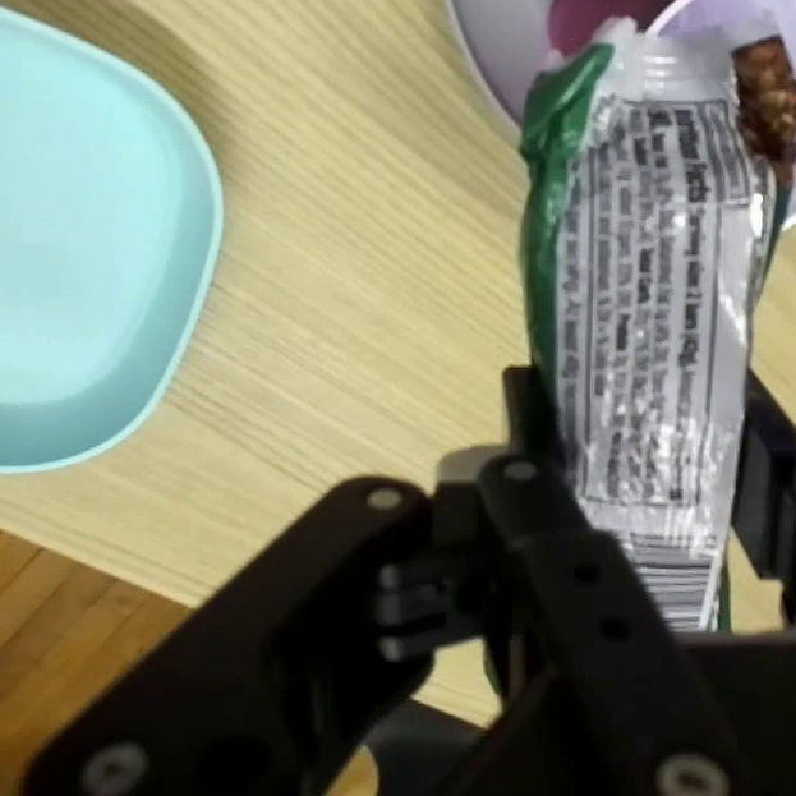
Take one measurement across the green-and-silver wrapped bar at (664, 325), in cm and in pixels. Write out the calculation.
Physical size ≈ 3.2 cm
Endpoints: (528, 325), (750, 325)
Apparent size = 750 - 528 = 222 px
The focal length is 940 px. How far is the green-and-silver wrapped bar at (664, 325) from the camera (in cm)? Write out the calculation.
Depth = focal length * physical size / apparent size = 940 * 3.2 / 222 = 13.5 cm
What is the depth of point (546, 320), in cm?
13.9
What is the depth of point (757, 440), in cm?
13.9
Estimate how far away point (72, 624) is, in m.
1.434
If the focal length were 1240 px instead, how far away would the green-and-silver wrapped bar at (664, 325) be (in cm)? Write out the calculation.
Depth = focal length * physical size / apparent size = 1240 * 3.2 / 222 = 17.9 cm
